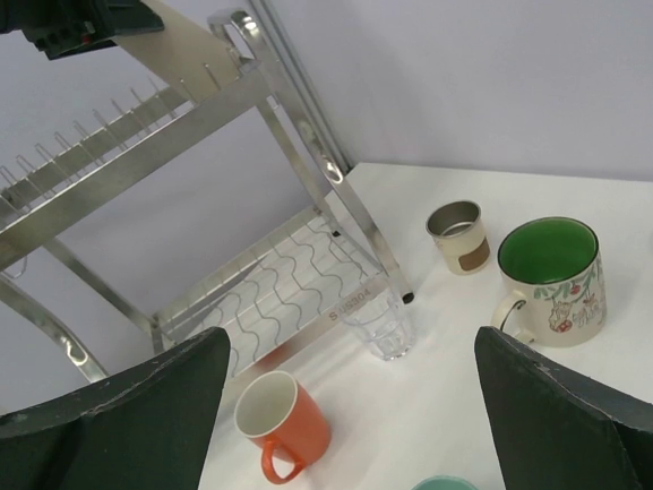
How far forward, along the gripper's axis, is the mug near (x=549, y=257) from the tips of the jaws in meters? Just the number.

0.271

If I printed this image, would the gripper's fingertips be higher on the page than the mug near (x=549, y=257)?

nope

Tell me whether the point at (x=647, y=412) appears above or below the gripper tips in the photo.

below

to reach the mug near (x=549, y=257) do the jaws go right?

yep

